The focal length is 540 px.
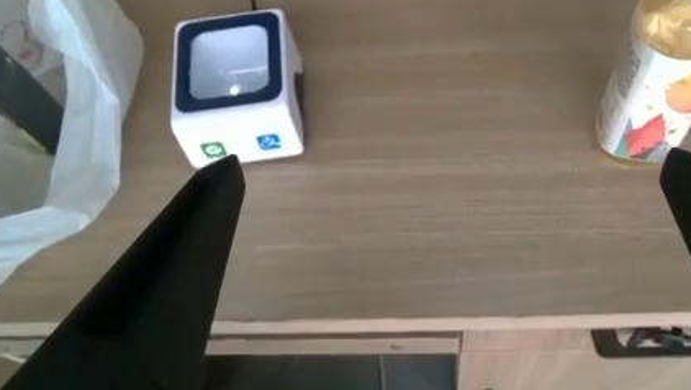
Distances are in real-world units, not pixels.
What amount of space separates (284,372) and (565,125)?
82.9cm

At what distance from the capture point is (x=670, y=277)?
358mm

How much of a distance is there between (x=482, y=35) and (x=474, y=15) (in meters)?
0.03

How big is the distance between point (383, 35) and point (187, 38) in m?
0.18

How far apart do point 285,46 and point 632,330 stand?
36.8 centimetres

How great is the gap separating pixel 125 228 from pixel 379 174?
0.687 feet

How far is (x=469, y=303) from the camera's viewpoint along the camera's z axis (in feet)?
1.22

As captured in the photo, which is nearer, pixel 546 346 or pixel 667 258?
pixel 667 258

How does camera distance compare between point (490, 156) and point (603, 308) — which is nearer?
point (603, 308)

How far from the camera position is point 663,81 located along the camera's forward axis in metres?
0.32

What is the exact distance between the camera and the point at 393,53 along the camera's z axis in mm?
512

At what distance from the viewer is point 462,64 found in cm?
49.2

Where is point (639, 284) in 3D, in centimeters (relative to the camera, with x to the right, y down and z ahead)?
(20.9, 6.4, 35.9)

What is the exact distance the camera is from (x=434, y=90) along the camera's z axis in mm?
480

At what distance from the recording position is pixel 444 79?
0.48 m

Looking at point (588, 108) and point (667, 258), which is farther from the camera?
point (588, 108)

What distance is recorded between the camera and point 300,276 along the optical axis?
0.41m

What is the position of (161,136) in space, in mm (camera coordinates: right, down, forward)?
(-162, -52, 501)

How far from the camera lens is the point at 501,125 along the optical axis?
449 mm

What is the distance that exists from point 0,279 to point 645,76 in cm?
46.4

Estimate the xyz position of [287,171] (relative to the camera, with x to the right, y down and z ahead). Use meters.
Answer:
(-0.047, -0.020, 0.459)
